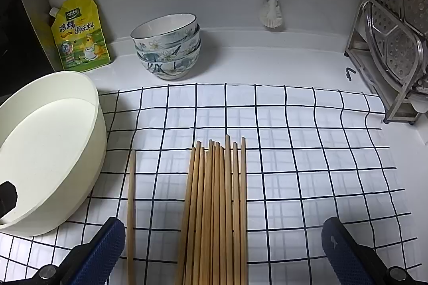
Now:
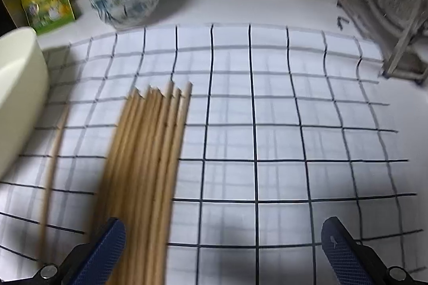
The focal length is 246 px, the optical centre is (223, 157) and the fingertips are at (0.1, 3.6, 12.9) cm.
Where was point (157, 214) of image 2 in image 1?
[237, 242]
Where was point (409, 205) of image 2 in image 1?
[406, 222]
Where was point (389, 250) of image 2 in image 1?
[394, 254]
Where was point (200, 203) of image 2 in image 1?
[266, 232]
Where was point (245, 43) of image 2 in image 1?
[281, 102]
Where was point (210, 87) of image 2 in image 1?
[259, 141]
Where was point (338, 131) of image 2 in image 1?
[354, 172]
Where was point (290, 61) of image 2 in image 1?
[316, 117]
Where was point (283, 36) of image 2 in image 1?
[310, 96]
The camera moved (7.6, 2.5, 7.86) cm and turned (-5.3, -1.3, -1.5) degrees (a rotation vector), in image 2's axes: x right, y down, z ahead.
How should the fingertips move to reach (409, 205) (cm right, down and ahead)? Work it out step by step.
Match in image 1: (406, 222)
Lens distortion: too large to triangulate
Depth by eye ≈ 19.2 cm
Right of the camera ≈ 18.8 cm
Down from the camera ≈ 4.8 cm
From the fingertips = (right, down, depth) - fingertips = (18.8, 4.8, 19.2) - (0.1, 3.6, 12.9) = (18.7, 1.2, 6.3) cm
If I closed now, would that point be between the fingertips? no
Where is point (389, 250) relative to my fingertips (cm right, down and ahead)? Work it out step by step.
Match in image 1: (394, 254)
Lens distortion: too large to triangulate
Depth by eye ≈ 17.5 cm
Right of the camera ≈ 15.2 cm
Down from the camera ≈ 8.4 cm
From the fingertips = (right, down, depth) - fingertips = (15.2, 8.4, 17.5) - (0.1, 3.6, 12.9) = (15.1, 4.8, 4.6) cm
If I closed now, would that point be between the fingertips? no
